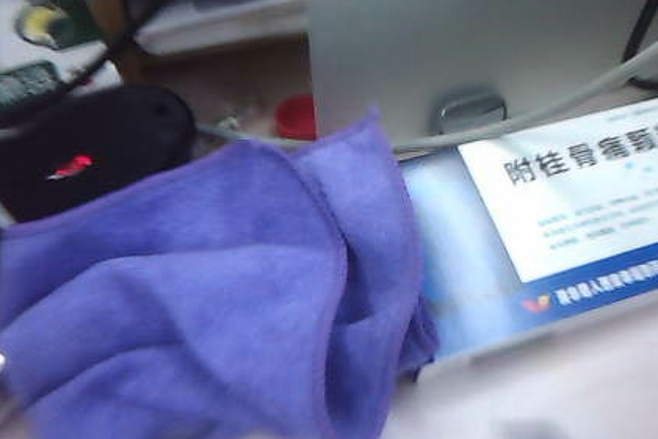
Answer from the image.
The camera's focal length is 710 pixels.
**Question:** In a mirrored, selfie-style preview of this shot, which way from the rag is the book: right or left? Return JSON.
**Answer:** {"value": "left"}

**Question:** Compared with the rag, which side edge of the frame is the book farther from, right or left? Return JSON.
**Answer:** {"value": "left"}

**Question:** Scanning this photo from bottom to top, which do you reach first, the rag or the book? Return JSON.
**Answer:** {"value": "the rag"}

